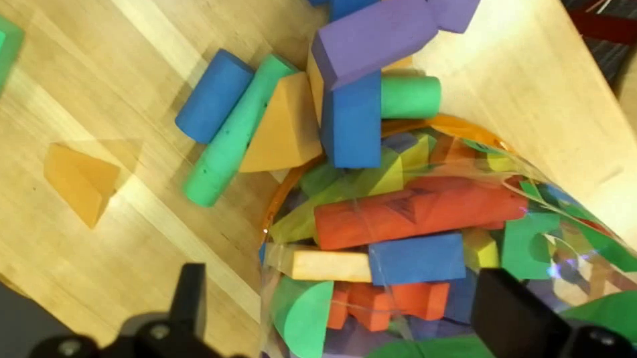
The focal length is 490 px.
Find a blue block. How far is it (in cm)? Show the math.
Location: (228, 74)
Edge pixels: (188, 135), (239, 59)
Apparent size = √((239 − 188)² + (135 − 59)²) = 92 px
Real size ≈ 7.9 cm
Distance from the camera = focal length × real size / apparent size = 490 × 7.9 / 92 = 42.1 cm
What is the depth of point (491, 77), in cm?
45.0
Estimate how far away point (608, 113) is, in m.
0.461
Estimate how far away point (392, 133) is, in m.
0.436
